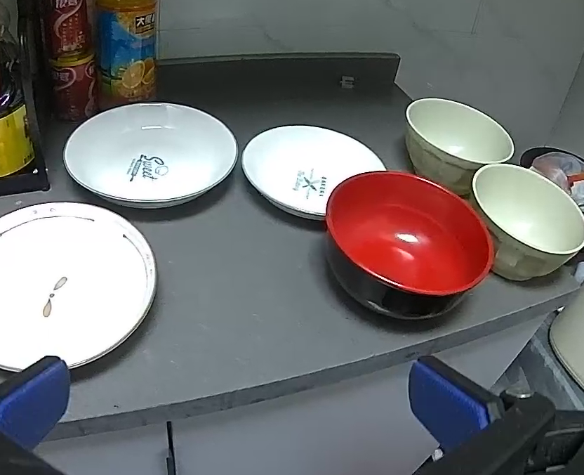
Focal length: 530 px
- Is distance camera to point (16, 79) smaller than 0.3 m?
- no
- depth check: point (157, 272) vs point (266, 64), which is farther
- point (266, 64)
- Depth estimate for point (453, 25), please. No need to be exact.
- 0.87 m
- distance from camera to point (157, 353)? No need to be exact.
- 0.43 m
- Taking 0.2 m as the threshold, is point (255, 390) beyond it from the camera?
- yes
- What's the distance from my viewpoint to point (445, 38)? No need to be exact.
- 0.88 m
